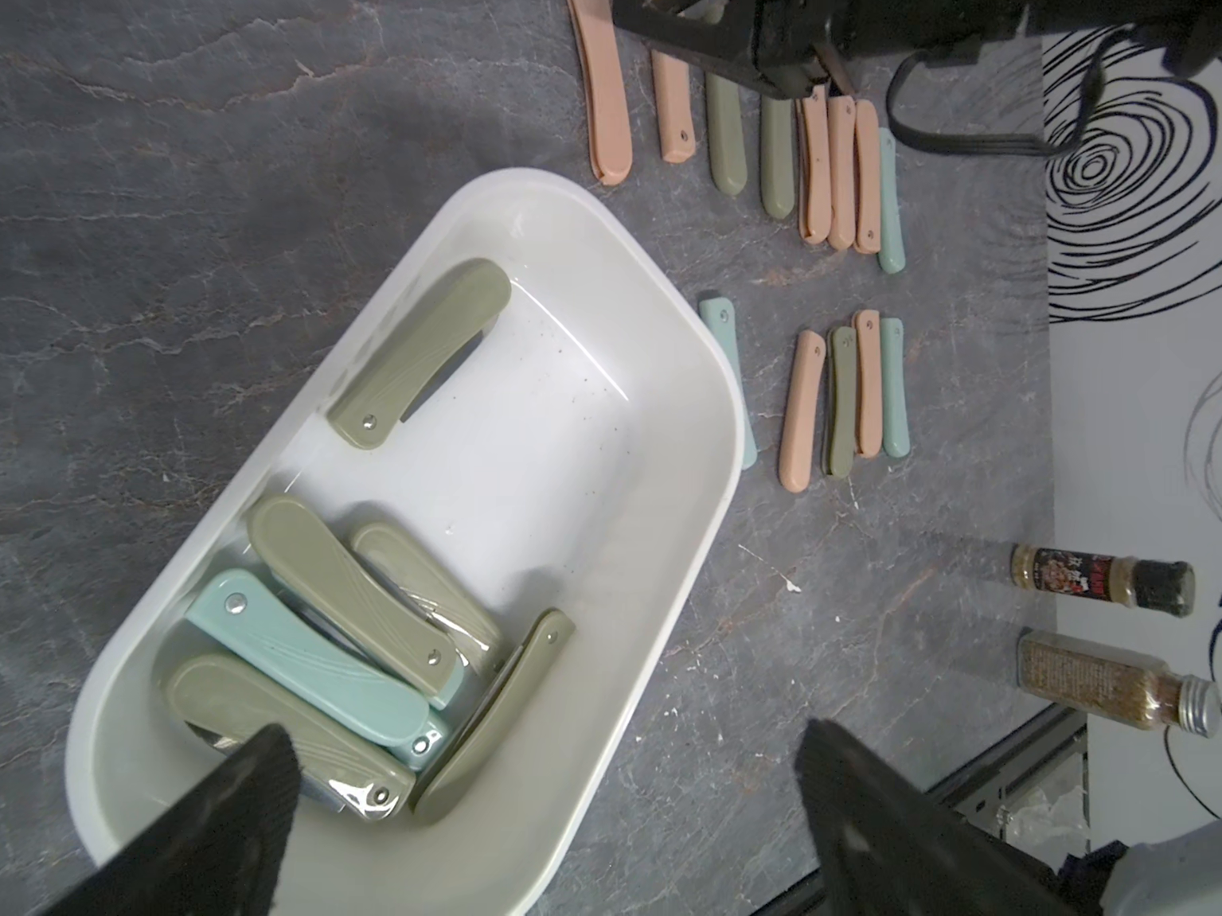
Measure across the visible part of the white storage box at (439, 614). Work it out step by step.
Actual size: about 16.1 cm
Endpoints: (243, 467), (616, 747)
Size in the image = sqrt((616 - 243)^2 + (747 - 467)^2) = 466 px
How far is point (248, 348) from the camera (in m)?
0.206
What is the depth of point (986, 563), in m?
0.479
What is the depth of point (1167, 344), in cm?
51.3
